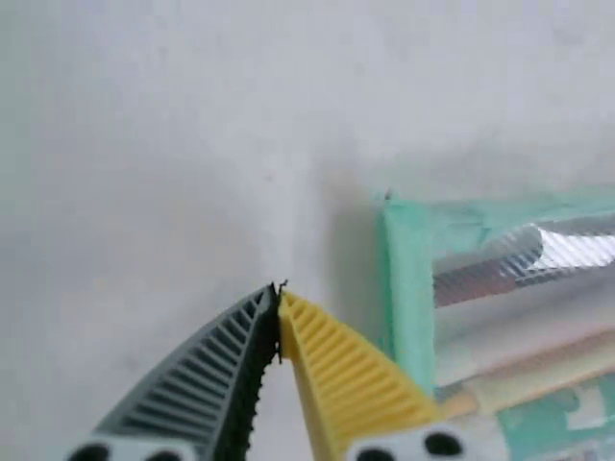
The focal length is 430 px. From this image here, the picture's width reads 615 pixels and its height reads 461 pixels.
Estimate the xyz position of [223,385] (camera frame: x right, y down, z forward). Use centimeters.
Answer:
(-1.8, 3.3, 9.3)

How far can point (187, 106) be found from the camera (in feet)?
0.453

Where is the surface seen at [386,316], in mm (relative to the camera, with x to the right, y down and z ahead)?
(29, 31, 159)

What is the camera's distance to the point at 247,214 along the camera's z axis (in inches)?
5.83

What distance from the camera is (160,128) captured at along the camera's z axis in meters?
0.140

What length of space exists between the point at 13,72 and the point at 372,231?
4.88 inches

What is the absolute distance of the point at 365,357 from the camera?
0.341ft

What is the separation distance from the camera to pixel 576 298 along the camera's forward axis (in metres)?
0.154

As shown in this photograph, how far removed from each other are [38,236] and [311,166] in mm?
95

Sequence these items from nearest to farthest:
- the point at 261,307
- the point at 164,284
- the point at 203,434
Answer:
1. the point at 203,434
2. the point at 261,307
3. the point at 164,284

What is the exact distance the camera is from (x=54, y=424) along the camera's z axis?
0.549 feet

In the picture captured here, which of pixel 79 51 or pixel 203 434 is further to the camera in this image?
pixel 79 51

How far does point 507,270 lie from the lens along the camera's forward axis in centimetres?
15.2

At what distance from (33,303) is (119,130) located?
0.230ft

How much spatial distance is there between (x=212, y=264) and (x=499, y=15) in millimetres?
121

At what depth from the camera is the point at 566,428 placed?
16.1 centimetres

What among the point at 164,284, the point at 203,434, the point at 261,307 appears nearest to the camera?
the point at 203,434

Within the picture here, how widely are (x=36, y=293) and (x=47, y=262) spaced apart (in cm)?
1.3

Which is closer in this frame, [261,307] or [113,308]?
[261,307]

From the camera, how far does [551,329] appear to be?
15.6 centimetres

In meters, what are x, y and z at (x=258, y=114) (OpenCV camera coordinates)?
(-0.016, -0.037, 0.139)

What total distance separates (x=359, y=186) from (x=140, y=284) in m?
0.084

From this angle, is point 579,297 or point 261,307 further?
point 579,297
